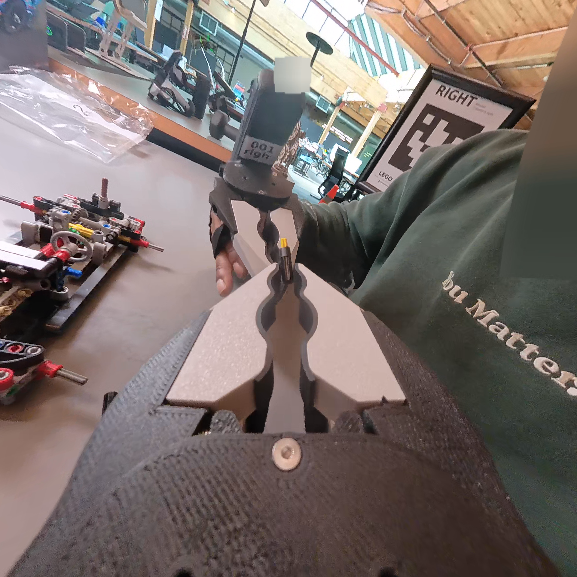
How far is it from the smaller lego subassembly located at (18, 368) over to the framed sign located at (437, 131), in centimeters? Roughly 81.8 centimeters in a straight line.
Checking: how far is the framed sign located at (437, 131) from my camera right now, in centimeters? Depth: 59.9 centimeters.
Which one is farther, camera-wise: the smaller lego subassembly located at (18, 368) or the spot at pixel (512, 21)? The spot at pixel (512, 21) is more distant.
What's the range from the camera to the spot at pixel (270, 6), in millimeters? About 4371 millimeters.
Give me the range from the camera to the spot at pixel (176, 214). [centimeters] 37.5 centimeters from the camera.
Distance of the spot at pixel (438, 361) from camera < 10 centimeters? no
